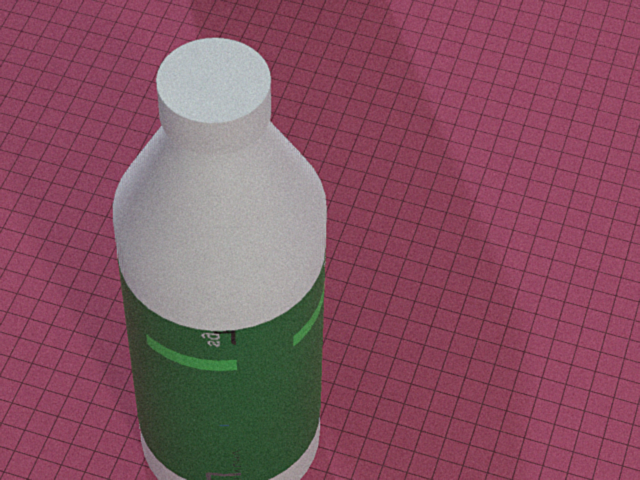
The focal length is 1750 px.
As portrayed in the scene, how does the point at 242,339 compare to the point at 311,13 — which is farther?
the point at 311,13

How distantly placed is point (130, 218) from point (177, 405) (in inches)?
2.95

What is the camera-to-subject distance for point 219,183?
471 millimetres

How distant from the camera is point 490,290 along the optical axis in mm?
642

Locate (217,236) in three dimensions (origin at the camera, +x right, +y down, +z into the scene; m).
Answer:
(-0.028, -0.001, 0.478)

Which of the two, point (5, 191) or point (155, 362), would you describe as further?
point (5, 191)

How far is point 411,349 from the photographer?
626 mm

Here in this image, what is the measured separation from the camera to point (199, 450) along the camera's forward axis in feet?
1.826

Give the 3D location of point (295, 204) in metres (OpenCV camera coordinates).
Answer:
(-0.007, -0.010, 0.488)

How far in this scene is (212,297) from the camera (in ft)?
1.599

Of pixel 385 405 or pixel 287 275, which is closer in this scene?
pixel 287 275

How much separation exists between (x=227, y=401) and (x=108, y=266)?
131 mm

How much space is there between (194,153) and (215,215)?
19 mm

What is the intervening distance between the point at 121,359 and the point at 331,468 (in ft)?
0.282

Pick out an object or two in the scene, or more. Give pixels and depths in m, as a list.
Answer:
- bottle (222, 276): 0.484 m

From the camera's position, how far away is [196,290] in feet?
1.595

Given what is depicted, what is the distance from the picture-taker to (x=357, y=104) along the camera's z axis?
0.695 meters

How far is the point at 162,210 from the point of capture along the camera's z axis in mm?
480
